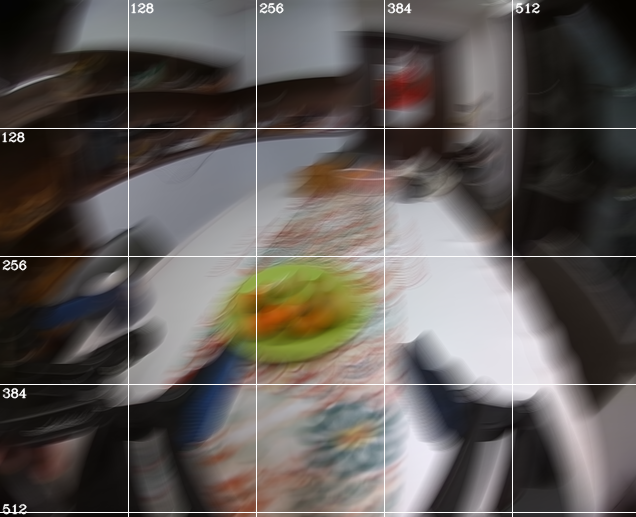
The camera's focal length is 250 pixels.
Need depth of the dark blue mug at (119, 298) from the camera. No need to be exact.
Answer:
329 mm
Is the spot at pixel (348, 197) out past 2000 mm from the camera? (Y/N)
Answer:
N
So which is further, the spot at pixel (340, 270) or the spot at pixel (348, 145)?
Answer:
The spot at pixel (348, 145)
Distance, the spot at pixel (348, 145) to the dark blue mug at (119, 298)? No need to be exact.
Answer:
1903 mm
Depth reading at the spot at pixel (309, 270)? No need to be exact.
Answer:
450 mm
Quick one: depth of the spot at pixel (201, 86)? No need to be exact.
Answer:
1483 mm
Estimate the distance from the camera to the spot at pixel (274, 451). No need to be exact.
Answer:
201 mm
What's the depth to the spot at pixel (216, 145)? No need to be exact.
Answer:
1414 mm
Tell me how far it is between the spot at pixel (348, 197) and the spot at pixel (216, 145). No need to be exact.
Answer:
1144 mm
